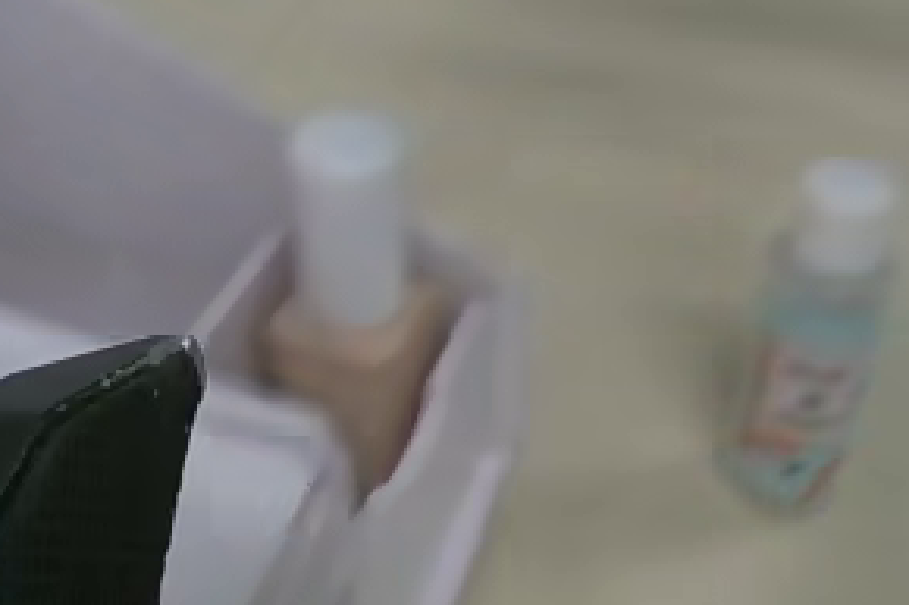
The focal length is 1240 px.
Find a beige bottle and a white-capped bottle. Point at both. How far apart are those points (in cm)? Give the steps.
Beige bottle: at (355, 340), depth ~ 28.3 cm
White-capped bottle: at (819, 315), depth ~ 30.4 cm
Gap across the image ~ 11.1 cm
Depth gap = 30.4 - 28.3 = 2.1 cm
Straight-line distance = sqrt(gap across the image**2 + depth gap**2) = sqrt(11.1**2 + 2.1**2) = 11.3 cm
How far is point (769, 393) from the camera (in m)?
0.326
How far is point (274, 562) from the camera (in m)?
0.182
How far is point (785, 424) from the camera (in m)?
0.328
